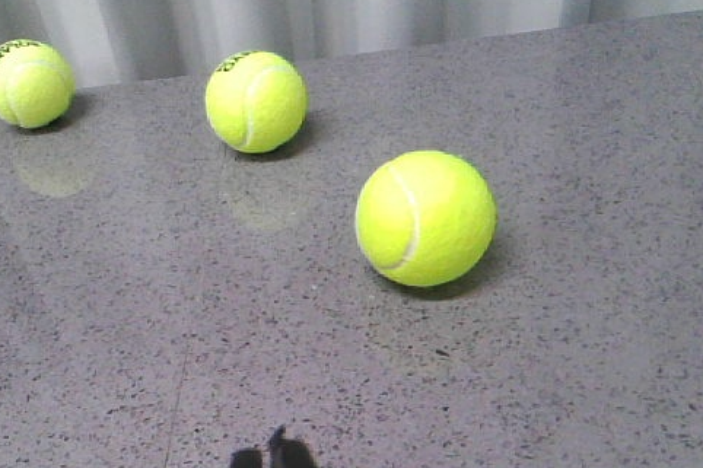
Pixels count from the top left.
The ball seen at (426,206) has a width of 0.066 m.
